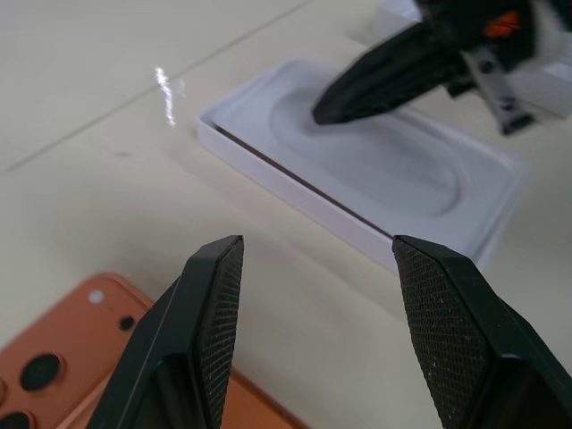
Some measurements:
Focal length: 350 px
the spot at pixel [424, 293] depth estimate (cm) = 8.2
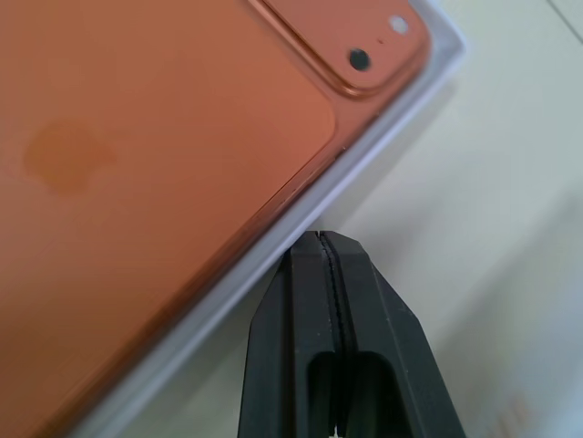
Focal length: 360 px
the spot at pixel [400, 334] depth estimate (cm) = 6.0
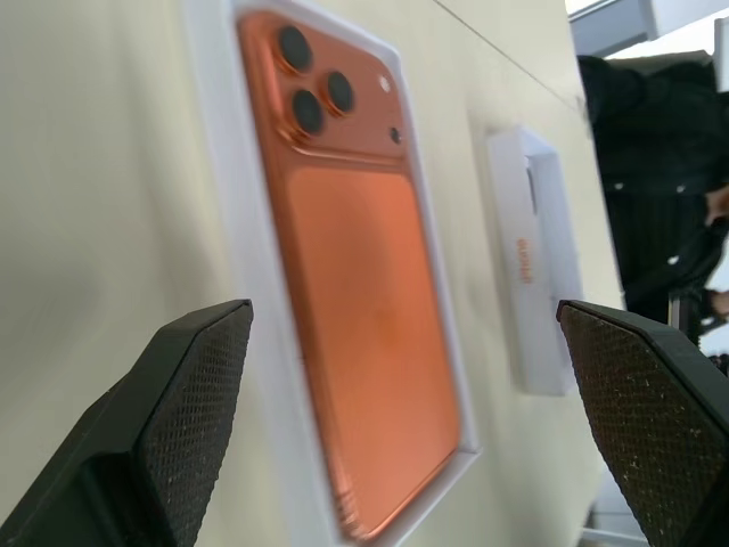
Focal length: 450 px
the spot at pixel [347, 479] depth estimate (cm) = 12.9
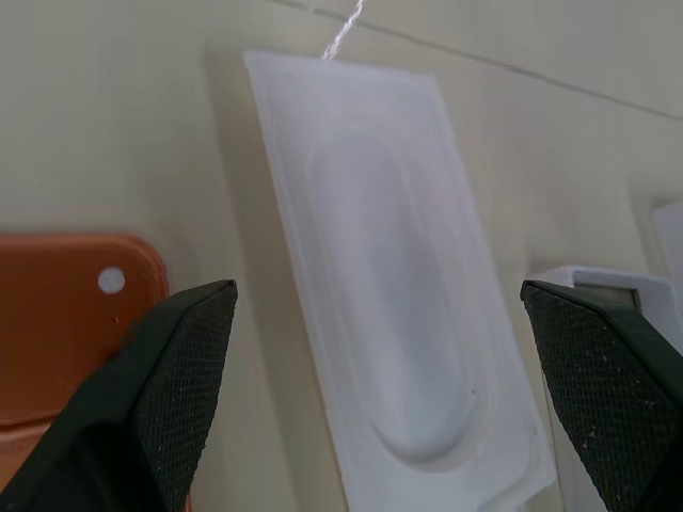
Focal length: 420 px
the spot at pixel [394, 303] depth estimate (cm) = 14.8
